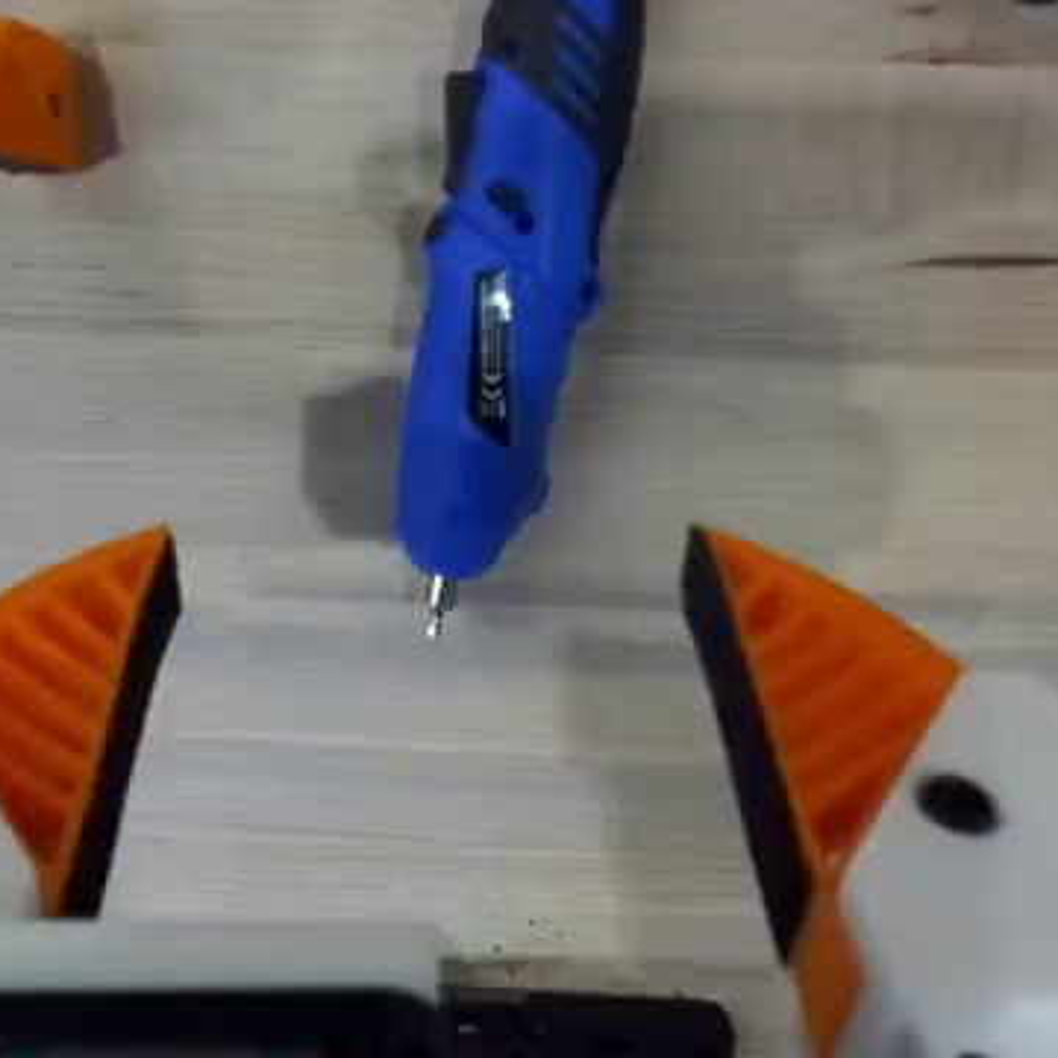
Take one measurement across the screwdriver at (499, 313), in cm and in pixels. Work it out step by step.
True size ≈ 4.6 cm
Edges: (427, 304), (581, 324)
Apparent size = √((581 − 427)² + (324 − 304)²) = 155 px
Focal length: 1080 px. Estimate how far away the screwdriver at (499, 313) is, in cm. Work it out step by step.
Distance from the camera = focal length × true size ÷ apparent size = 1080 × 4.6 ÷ 155 = 32.1 cm
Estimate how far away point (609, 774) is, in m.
0.392
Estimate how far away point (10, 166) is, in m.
0.314
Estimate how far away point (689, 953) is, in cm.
40.9
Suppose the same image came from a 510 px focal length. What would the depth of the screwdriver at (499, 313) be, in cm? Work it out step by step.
Distance from the camera = focal length × true size ÷ apparent size = 510 × 4.6 ÷ 155 = 15.1 cm
